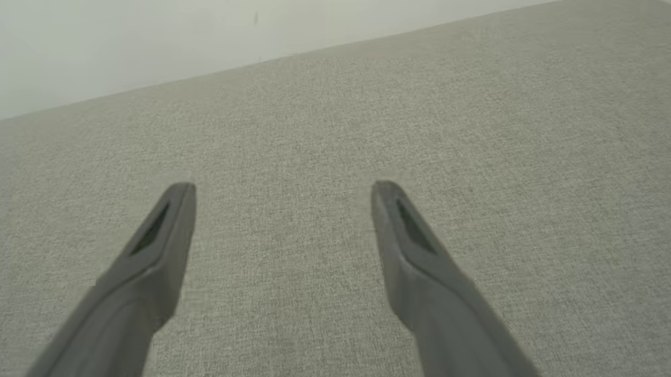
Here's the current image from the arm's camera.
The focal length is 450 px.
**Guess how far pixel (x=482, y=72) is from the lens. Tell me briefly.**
Roughly 339 millimetres.

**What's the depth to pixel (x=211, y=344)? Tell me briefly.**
Looks like 205 millimetres.

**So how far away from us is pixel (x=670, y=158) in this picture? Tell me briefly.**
About 250 millimetres.

